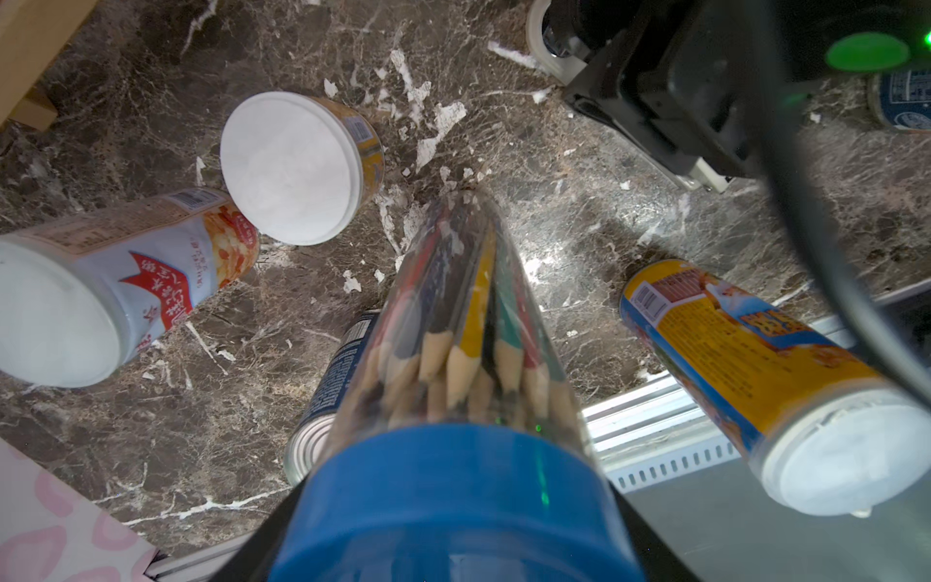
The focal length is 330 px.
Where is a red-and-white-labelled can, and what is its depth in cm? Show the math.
Pixel: (151, 272)
Endpoints: (107, 208), (140, 351)
Apparent span = √((140 − 107)² + (351 − 208)²) = 147 px
Physical span ≈ 6.9 cm
Distance = focal length × physical span / apparent span = 330 × 6.9 / 147 = 15.5 cm
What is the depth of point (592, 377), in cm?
29.8
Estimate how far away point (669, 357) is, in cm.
20.3
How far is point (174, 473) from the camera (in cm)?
35.2
